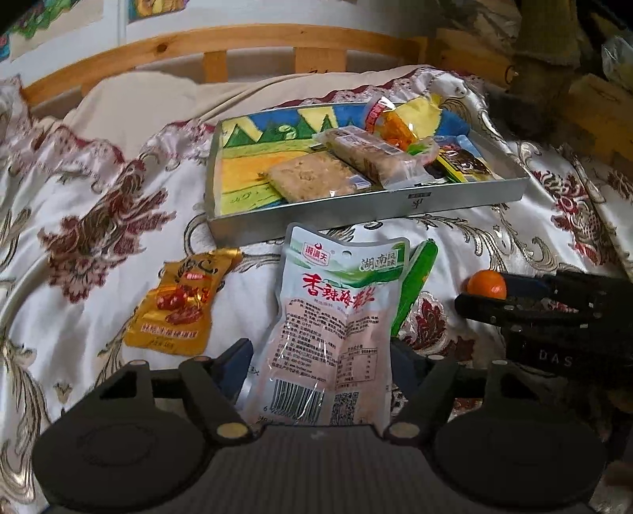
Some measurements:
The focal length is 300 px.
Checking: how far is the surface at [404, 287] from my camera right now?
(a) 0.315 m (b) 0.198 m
b
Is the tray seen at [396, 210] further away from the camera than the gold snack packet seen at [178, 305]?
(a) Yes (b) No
a
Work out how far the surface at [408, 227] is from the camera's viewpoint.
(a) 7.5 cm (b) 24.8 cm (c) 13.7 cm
b
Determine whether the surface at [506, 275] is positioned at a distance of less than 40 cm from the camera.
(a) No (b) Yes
b
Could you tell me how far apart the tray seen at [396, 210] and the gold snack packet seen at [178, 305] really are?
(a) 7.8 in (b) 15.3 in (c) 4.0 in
a
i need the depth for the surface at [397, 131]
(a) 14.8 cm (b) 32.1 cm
b
